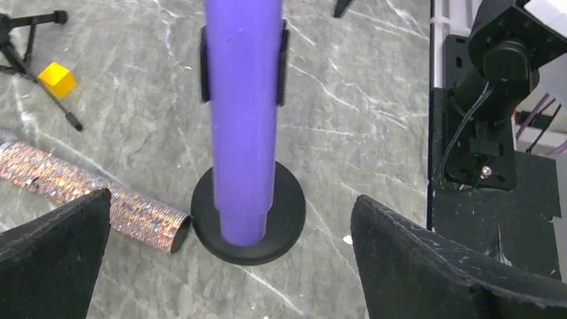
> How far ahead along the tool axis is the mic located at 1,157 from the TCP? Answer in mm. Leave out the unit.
155
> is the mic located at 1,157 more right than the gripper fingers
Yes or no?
No
